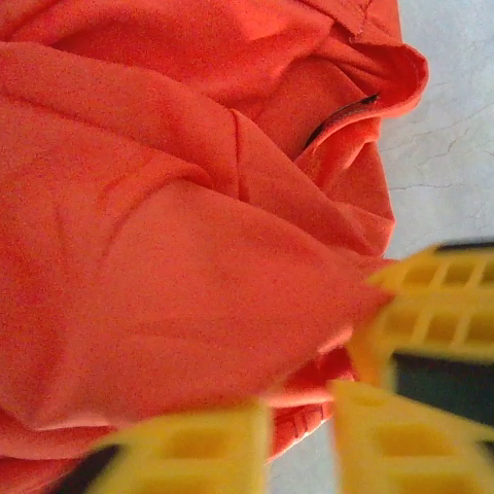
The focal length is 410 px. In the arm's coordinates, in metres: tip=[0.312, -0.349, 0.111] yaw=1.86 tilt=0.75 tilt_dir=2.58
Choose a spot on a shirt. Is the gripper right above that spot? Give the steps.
Shirt: pixel (160, 206)
Going straight down, the gripper lands at: (175, 337)
Gap right in the image ≈ -0.019 m
Gap up in the image ≈ 0.048 m
Image right, in the arm's axes = (cos(yaw), sin(yaw)) = (cos(1.86), sin(1.86)) = (-0.285, 0.958)
Image up, in the arm's axes = (-sin(yaw), cos(yaw)) = (-0.958, -0.285)
Move = gap right × image right + gap up × image up = -0.019 × (-0.285, 0.958) + 0.048 × (-0.958, -0.285) = (-0.041, -0.032) m
New position = tip + move = (0.312, -0.349) + (-0.041, -0.032) = (0.271, -0.381) m
Distance to move = √((-0.041)² + (-0.032)²) = 0.052 m
Lined up (within 0.02 m)? 0.052 ≥ 0.02, so no
